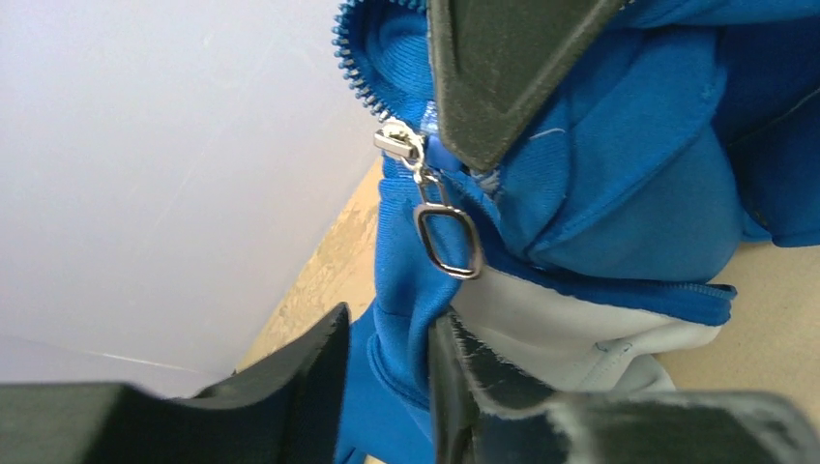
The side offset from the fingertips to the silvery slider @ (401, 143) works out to 0.4 centimeters to the right.
